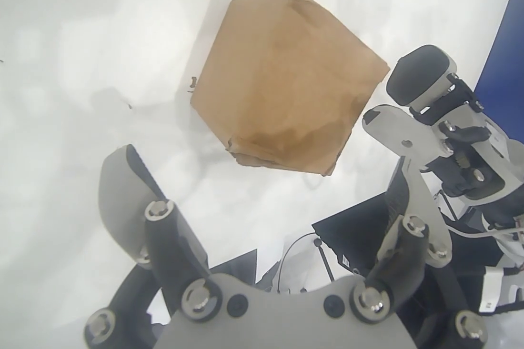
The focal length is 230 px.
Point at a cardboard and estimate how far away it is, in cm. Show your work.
Pixel: (285, 84)
Endpoints: (239, 162), (325, 9)
Size in pixels = √((325 − 239)² + (162 − 9)²) = 176 px
True size ≈ 8.5 cm
Depth = focal length × true size / size in pixels = 230 × 8.5 / 176 = 11.1 cm
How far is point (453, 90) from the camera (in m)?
0.189
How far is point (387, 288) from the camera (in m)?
0.062
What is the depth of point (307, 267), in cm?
189.7
